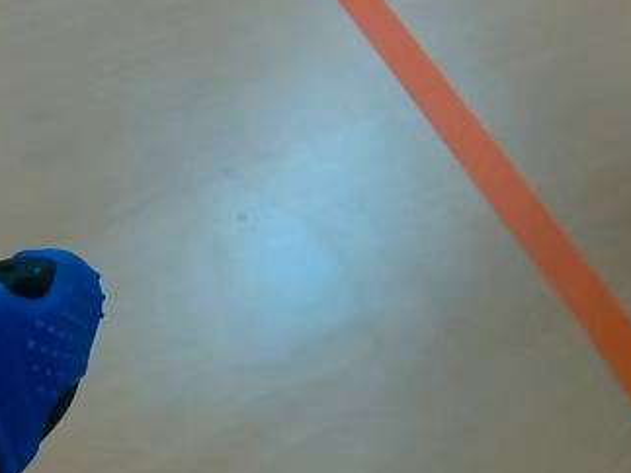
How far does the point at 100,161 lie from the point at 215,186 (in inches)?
1.79

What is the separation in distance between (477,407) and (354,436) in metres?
0.046

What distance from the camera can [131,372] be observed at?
26.6 cm

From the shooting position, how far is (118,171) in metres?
0.299

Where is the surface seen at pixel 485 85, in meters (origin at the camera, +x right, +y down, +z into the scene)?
(0.075, -0.067, 0.337)

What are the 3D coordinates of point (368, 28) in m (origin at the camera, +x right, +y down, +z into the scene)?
(0.024, -0.093, 0.344)

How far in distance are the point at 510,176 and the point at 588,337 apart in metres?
0.073

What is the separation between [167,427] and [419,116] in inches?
6.36

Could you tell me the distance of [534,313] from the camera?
289 millimetres

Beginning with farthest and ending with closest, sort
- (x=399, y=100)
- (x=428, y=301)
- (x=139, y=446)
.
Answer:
1. (x=399, y=100)
2. (x=428, y=301)
3. (x=139, y=446)

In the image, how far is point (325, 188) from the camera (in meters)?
0.304

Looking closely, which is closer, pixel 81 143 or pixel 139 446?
pixel 139 446

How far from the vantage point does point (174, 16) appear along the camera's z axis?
336mm

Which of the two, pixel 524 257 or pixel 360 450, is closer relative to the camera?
pixel 360 450

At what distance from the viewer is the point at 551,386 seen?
0.277 metres

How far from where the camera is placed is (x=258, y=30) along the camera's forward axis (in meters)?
0.337

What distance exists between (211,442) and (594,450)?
5.30 inches

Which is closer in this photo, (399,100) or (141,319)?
(141,319)

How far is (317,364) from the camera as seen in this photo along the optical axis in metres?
0.273

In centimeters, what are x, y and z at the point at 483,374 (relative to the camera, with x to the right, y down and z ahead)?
(6.1, 5.0, 27.6)

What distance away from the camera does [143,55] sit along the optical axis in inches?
12.77

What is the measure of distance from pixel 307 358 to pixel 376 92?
0.121 metres

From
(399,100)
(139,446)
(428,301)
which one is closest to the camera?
(139,446)
